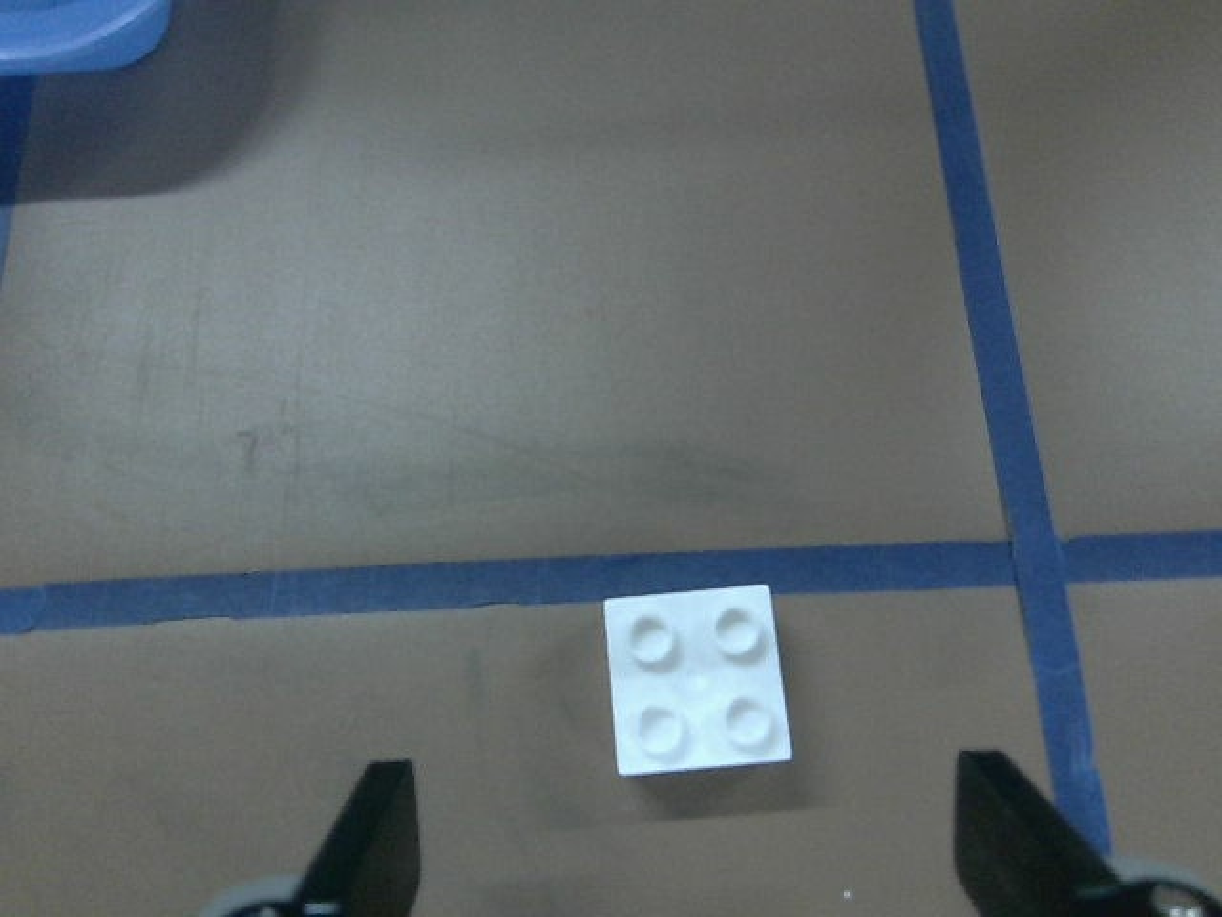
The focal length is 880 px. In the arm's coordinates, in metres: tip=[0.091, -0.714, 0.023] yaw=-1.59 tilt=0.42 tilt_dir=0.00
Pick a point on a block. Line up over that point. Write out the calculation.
Block: pixel (697, 677)
Where the gripper would land: (677, 782)
Error right in the image ≈ 0.004 m
Error up in the image ≈ 0.019 m
Image right, in the arm's axes = (cos(yaw), sin(yaw)) = (cos(-1.59), sin(-1.59)) = (-0.019, -1.000)
Image up, in the arm's axes = (-sin(yaw), cos(yaw)) = (1.000, -0.019)
Move = error right × image right + error up × image up = 0.004 × (-0.019, -1.000) + 0.019 × (1.000, -0.019) = (0.019, -0.004) m
Target = tip + move = (0.091, -0.714) + (0.019, -0.004) = (0.110, -0.718) m
Length of the move = √(0.019² + (-0.004)²) = 0.019 m
Lined up before moving (within 0.02 m)? 0.019 < 0.02, so yes
